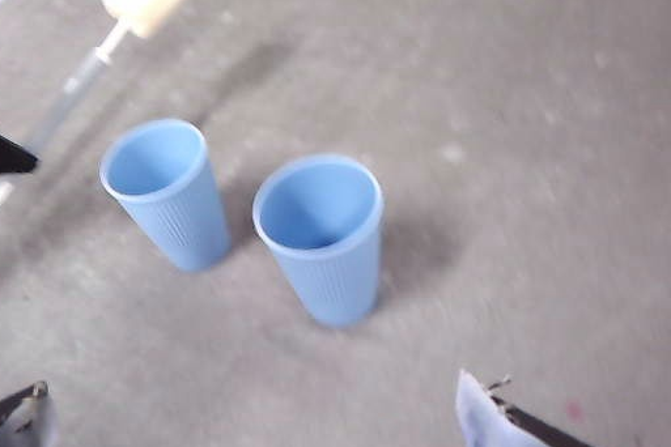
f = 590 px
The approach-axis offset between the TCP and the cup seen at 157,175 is 36.6 cm.
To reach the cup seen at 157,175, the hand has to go left.
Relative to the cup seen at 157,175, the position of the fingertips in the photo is lower.
